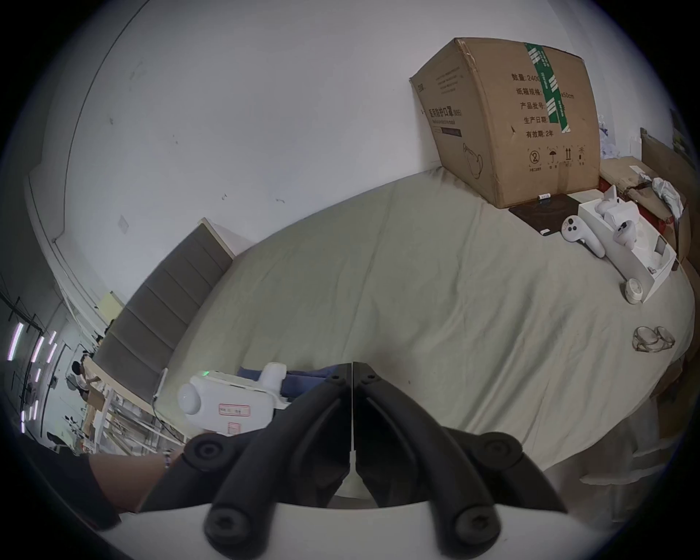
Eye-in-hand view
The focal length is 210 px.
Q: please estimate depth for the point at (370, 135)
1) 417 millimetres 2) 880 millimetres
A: 2
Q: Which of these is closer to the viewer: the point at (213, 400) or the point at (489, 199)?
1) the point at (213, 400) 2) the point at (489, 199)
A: 1
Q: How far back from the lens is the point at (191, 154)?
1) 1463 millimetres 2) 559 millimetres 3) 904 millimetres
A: 3
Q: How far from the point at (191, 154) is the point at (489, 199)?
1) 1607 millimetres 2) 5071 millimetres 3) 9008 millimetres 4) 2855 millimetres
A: 1
